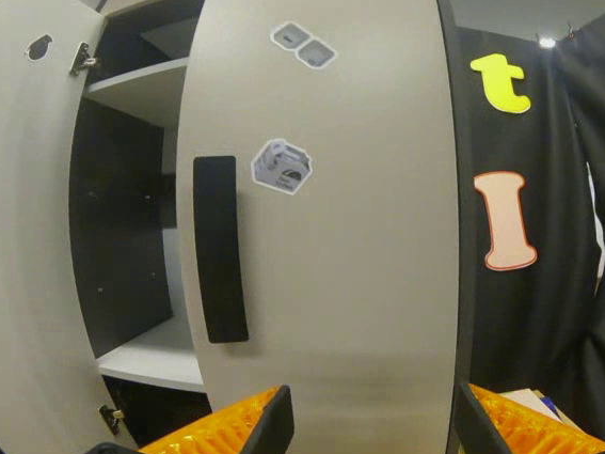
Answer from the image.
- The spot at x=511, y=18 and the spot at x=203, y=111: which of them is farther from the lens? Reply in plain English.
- Of the spot at x=511, y=18 and the spot at x=203, y=111, the one sitting further away is the spot at x=511, y=18.
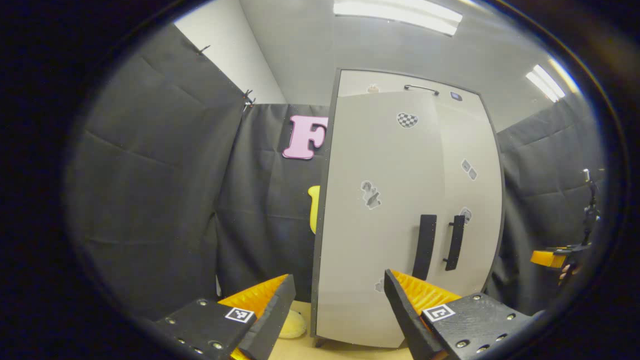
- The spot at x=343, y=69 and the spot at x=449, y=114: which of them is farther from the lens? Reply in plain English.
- Of the spot at x=343, y=69 and the spot at x=449, y=114, the one sitting further away is the spot at x=343, y=69.
